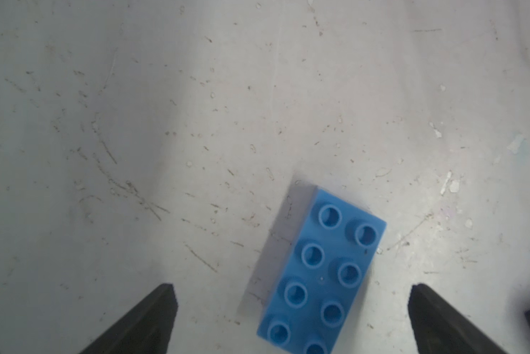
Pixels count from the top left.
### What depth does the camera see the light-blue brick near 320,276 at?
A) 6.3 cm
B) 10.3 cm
B) 10.3 cm

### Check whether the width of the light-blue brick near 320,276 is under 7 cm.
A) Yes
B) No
A) Yes

